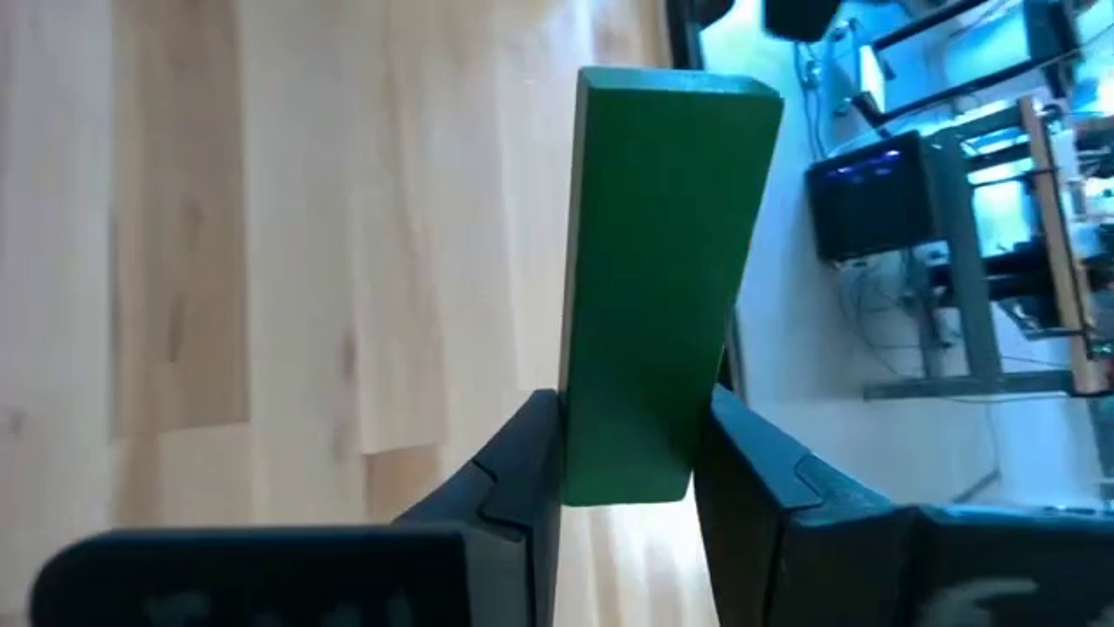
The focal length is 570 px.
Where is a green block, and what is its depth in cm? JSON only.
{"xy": [674, 128], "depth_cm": 7.1}
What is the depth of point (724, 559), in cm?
7.9
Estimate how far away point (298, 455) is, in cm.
23.3
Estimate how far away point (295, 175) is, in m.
0.25
